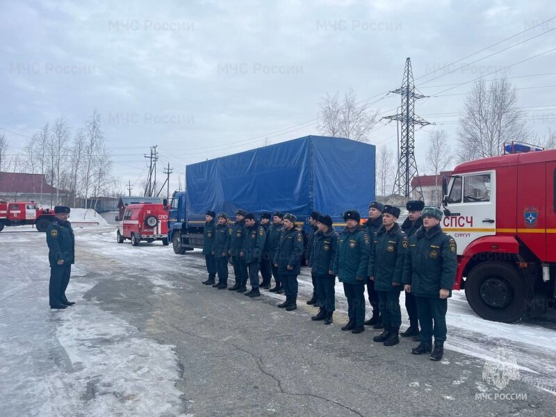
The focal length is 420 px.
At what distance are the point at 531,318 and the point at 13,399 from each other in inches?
297

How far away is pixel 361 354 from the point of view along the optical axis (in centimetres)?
523

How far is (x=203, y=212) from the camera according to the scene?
1634cm

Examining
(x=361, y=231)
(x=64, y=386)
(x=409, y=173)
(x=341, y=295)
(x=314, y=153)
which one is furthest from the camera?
(x=409, y=173)

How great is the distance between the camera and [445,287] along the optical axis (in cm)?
491

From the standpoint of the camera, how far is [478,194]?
7.30 m

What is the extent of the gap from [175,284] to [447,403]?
7677 mm

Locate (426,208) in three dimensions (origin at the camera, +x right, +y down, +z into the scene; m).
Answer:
(1.87, 0.00, 5.24)

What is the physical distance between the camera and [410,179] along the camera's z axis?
33844 millimetres

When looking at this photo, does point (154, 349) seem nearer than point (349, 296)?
Yes

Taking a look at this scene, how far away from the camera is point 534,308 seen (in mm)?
6773

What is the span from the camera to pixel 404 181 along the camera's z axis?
32.9 metres

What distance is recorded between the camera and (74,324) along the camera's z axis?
654 cm

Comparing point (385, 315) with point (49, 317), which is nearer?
point (385, 315)

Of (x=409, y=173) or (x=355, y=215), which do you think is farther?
(x=409, y=173)

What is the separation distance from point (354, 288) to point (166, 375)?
2.98 m

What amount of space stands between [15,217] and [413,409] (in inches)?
1403

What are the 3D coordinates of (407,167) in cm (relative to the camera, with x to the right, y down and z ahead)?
(1021, -326, 3278)

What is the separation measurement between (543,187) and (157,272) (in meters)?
9.91

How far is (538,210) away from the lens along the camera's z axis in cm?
654

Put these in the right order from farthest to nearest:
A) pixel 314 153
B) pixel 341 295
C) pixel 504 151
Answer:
pixel 314 153 > pixel 341 295 > pixel 504 151

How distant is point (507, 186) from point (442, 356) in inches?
134

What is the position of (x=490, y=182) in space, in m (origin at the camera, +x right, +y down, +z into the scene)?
(3.65, -0.45, 7.15)
